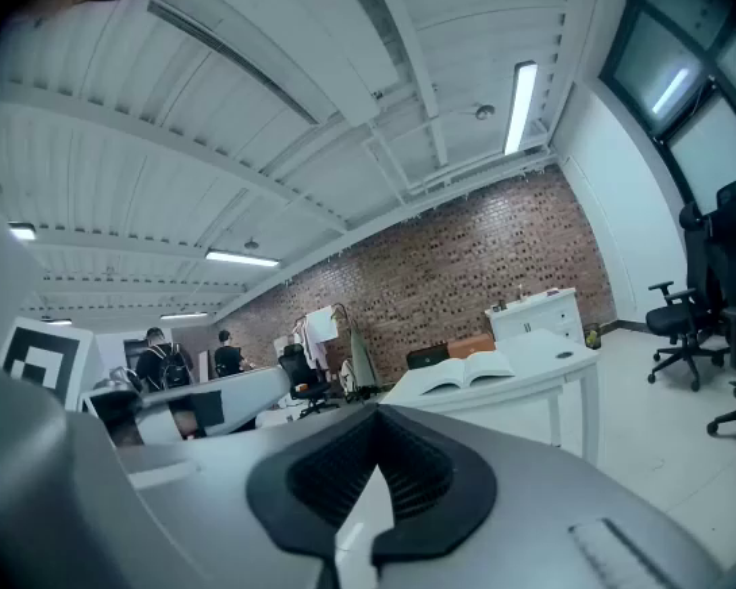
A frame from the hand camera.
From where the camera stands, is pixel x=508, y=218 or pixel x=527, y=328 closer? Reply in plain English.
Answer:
Of pixel x=527, y=328 and pixel x=508, y=218, the one nearer the lens is pixel x=527, y=328.
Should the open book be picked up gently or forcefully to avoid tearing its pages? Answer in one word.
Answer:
Gently
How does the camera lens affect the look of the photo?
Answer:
The wide-angle lens makes straight lines look curved and the room look tilted.
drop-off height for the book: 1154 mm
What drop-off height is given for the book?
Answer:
The drop-off height given for the book is 1154 mm.
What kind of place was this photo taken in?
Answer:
It was taken in a large indoor room with a brick wall and a white ceiling with exposed beams.
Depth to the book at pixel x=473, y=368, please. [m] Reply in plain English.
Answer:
Seen from the camera, the book at pixel x=473, y=368 lies at a depth of 0.65 m.
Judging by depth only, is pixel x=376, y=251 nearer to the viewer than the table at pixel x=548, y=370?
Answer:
No
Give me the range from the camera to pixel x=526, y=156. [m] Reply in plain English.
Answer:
Measured from the camera, pixel x=526, y=156 is 2.11 m away.
